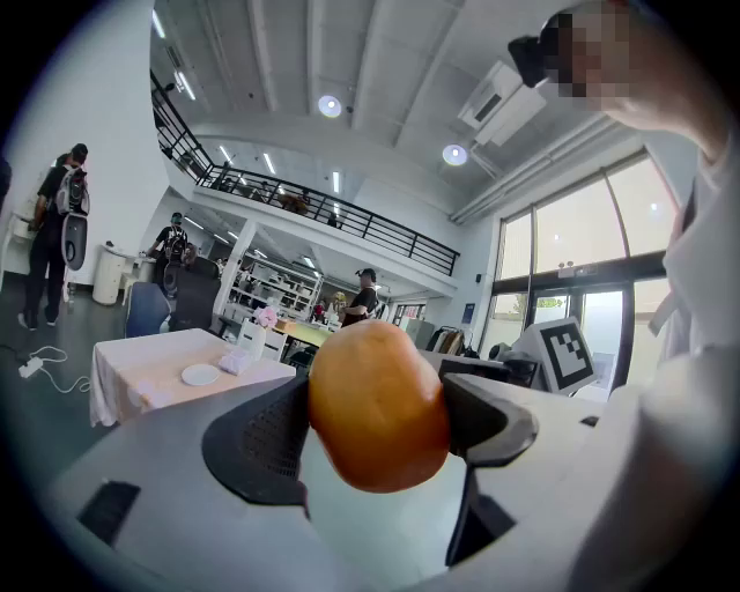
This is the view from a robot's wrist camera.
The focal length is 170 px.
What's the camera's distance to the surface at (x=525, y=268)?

2805 millimeters

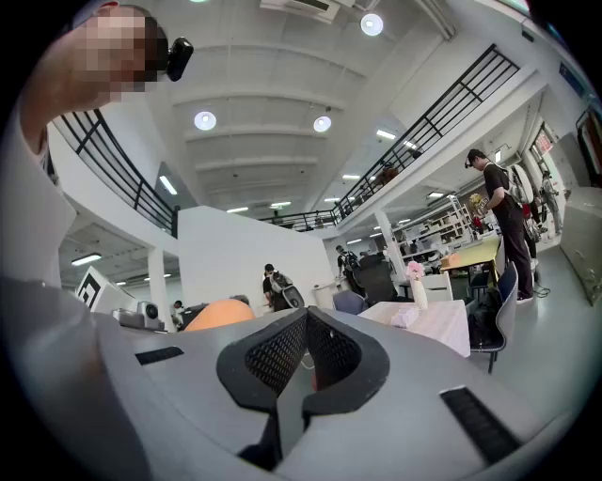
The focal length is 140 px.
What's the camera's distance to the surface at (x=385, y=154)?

3408 millimeters

